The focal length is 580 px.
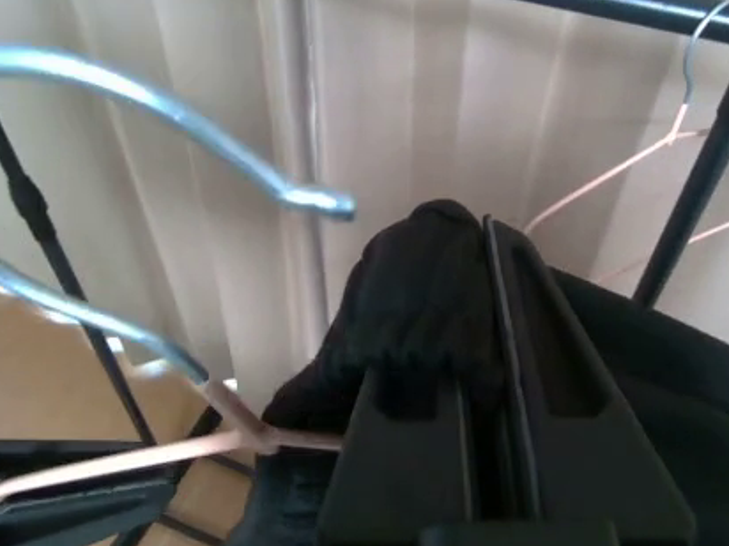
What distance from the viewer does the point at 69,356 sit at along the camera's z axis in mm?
1487

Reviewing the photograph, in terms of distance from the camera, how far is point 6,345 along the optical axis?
150.7 centimetres

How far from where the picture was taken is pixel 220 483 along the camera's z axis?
49.88 inches

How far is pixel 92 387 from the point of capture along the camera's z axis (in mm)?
1424

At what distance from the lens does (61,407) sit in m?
1.392
